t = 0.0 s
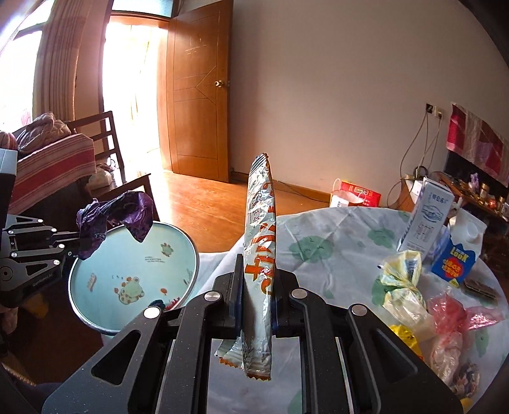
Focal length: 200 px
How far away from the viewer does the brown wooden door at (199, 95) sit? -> roughly 1.59 m
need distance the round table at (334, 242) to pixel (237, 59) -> roughly 1.80 m
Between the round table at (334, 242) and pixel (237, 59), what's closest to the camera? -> the round table at (334, 242)
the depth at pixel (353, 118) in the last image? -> roughly 1.24 m
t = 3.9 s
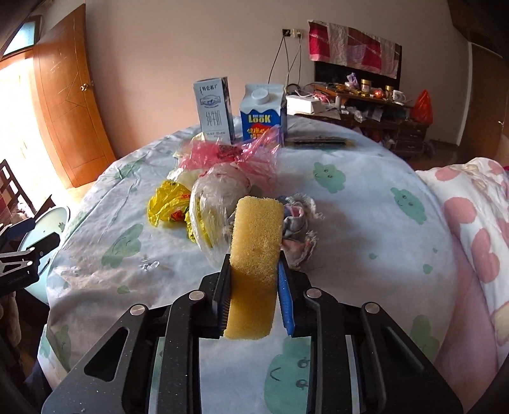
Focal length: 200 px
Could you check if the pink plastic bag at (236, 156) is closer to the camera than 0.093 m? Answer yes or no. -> no
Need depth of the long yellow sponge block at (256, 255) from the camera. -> roughly 0.11 m
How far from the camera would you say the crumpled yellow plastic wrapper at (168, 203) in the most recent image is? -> roughly 0.19 m
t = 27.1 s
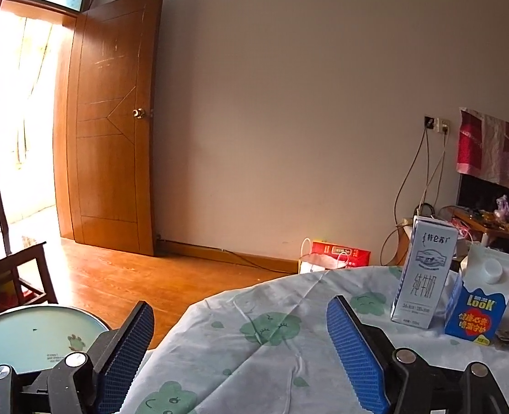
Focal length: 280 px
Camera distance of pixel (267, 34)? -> roughly 1.49 m
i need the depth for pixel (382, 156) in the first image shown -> roughly 1.25 m
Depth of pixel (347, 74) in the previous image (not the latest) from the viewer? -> roughly 1.19 m
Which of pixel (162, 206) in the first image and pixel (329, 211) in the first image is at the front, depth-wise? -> pixel (329, 211) in the first image
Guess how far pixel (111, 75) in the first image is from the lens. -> roughly 1.92 m
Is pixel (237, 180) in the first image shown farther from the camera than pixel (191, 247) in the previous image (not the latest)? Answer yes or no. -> yes
